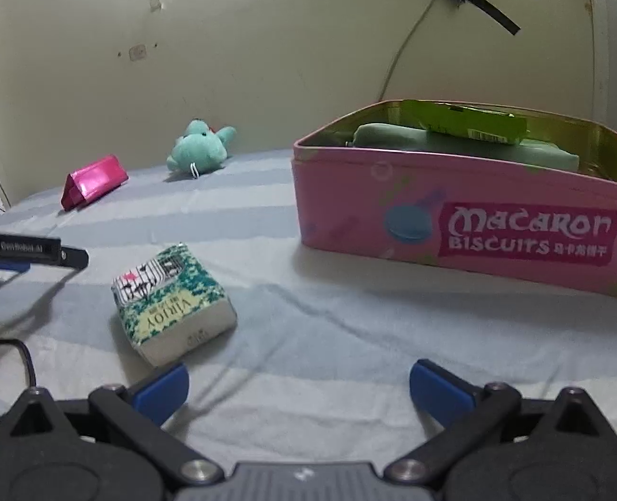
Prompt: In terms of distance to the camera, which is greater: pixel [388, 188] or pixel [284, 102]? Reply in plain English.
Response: Pixel [284, 102] is further.

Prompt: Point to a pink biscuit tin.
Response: [485, 231]

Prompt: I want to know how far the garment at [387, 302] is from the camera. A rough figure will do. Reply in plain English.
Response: I can't spot any garment.

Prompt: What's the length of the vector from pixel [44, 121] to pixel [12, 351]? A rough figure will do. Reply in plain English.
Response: roughly 62 cm

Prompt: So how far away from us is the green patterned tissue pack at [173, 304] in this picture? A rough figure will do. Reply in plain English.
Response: Roughly 18 cm from the viewpoint.

